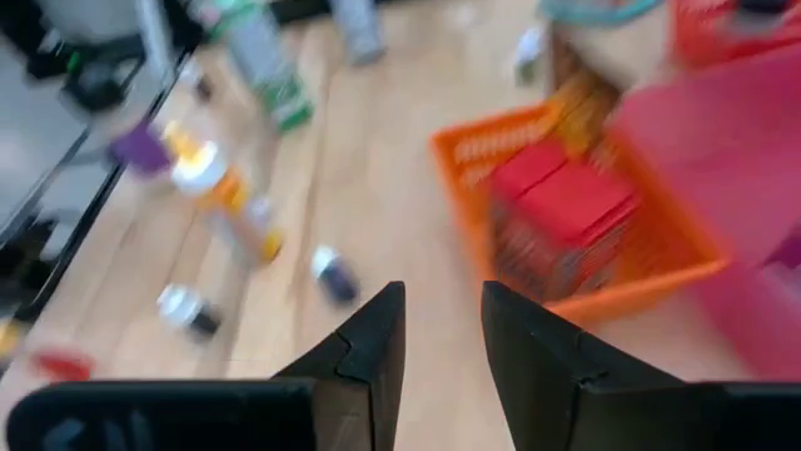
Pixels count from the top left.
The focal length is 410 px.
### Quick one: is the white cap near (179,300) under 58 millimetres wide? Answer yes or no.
yes

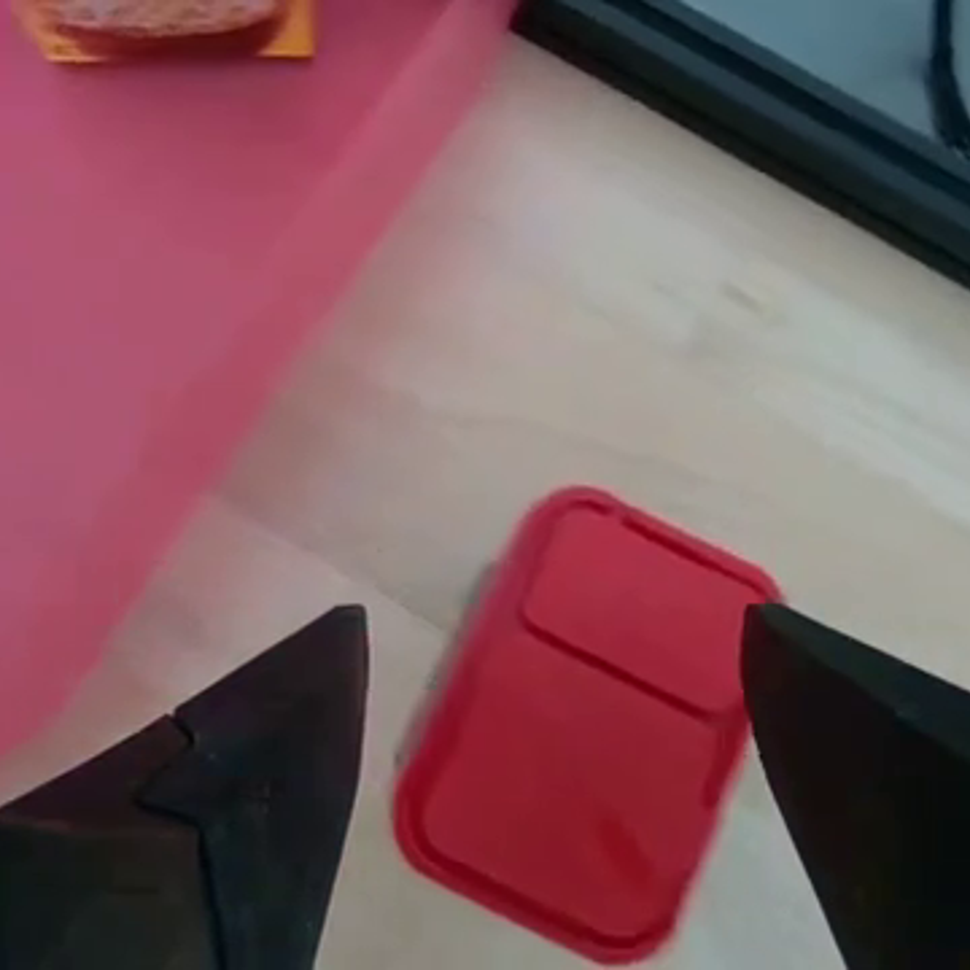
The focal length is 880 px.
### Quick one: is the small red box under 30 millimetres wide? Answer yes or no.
no

